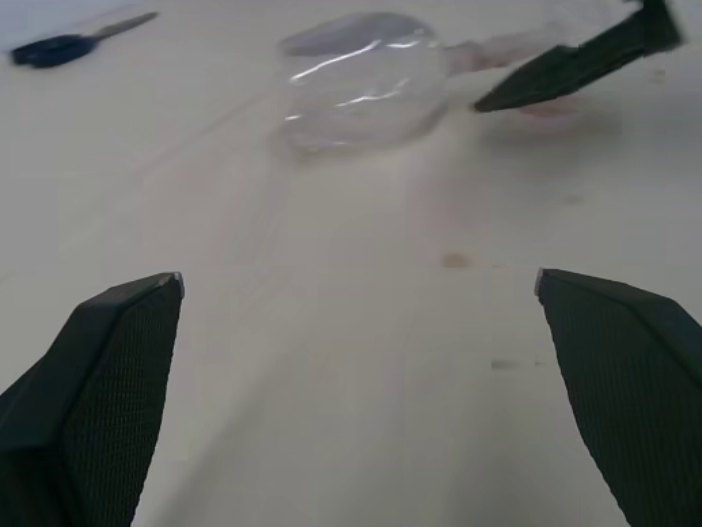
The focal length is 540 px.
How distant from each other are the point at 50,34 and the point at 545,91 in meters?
0.61

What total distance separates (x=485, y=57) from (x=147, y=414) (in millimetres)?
296

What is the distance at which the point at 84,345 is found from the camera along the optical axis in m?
0.07

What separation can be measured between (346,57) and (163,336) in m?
0.22

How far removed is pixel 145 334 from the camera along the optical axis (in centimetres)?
8.0

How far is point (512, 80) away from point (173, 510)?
223mm

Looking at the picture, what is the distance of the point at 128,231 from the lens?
0.25 metres

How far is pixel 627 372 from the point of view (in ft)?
0.25

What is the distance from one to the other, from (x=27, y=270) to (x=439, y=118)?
23.2 cm

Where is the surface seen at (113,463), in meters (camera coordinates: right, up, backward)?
(-0.031, -0.026, -0.068)

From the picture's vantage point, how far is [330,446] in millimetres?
154

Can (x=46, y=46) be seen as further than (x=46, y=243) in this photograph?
Yes

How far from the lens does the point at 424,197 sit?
0.834ft

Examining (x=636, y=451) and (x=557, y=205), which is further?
(x=557, y=205)

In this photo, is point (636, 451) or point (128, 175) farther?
point (128, 175)

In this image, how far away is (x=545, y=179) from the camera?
25.7 centimetres

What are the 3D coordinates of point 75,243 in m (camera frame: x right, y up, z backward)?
(-0.131, 0.009, -0.245)

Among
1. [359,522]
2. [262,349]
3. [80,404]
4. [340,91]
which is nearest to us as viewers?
[80,404]

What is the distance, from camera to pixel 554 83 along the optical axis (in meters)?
0.24

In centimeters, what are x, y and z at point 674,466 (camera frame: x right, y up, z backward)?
(4.0, -2.5, -6.8)

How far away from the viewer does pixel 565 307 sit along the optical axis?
0.311 ft

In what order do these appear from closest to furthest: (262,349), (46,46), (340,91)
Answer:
(262,349), (340,91), (46,46)

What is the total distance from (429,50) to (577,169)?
0.10 m
